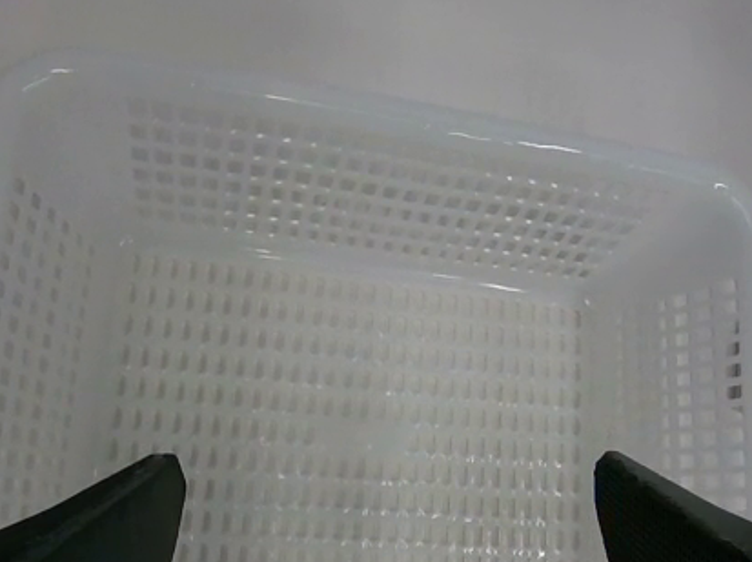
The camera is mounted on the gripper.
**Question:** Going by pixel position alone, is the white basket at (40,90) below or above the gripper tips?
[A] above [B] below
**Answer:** [A]

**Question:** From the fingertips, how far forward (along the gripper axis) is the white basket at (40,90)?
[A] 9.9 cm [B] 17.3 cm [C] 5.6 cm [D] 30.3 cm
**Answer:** [B]

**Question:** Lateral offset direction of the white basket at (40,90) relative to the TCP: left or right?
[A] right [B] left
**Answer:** [B]

